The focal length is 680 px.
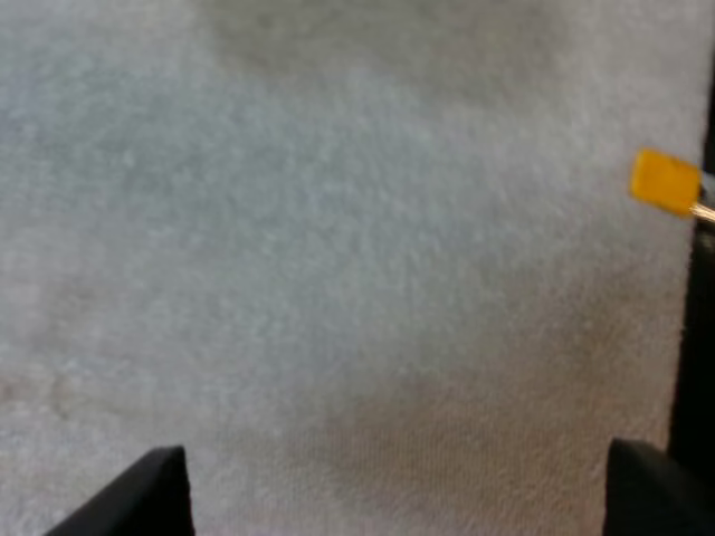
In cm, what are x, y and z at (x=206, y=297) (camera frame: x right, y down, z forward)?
(-6.9, 0.8, 29.4)

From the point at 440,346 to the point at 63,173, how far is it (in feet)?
0.59

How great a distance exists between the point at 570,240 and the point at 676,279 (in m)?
0.05

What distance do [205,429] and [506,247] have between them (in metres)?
0.16

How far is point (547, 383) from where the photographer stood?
1.005ft

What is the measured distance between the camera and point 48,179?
0.29 metres

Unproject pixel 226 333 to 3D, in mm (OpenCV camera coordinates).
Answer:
(-60, 24, 292)

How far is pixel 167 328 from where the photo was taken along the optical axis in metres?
0.29

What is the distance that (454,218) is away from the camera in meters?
0.31

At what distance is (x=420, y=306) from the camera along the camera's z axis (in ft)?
1.00

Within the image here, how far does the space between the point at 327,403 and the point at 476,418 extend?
66mm

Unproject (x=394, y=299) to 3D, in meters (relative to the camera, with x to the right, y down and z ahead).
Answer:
(0.013, 0.010, 0.304)

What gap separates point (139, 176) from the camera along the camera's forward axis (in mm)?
299

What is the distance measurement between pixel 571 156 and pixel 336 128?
113 mm

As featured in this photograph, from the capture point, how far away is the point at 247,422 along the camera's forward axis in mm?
287

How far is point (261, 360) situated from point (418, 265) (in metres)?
0.08

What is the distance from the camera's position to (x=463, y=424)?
0.30 m

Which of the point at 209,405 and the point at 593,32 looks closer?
the point at 209,405

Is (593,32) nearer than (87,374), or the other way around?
(87,374)

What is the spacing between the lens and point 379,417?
0.29 metres
